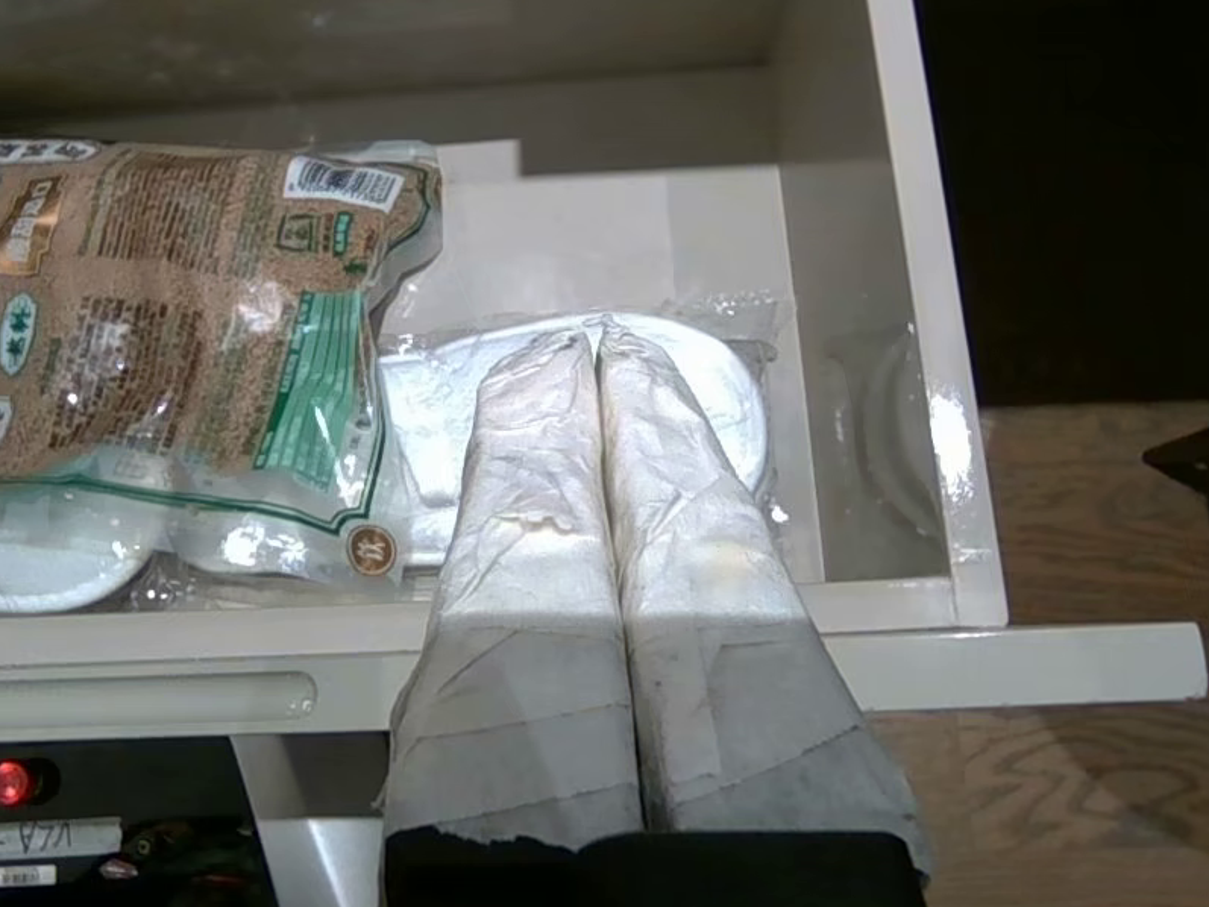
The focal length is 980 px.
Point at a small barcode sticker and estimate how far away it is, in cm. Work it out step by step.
Pixel: (352, 185)
Edge pixels: (287, 175), (399, 192)
Apparent size = √((399 − 287)² + (192 − 175)²) = 113 px
True size ≈ 5.5 cm
Depth = focal length × true size ÷ apparent size = 980 × 5.5 ÷ 113 = 47.7 cm
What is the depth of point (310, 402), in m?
0.433
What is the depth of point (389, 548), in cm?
42.3
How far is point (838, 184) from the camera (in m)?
0.399
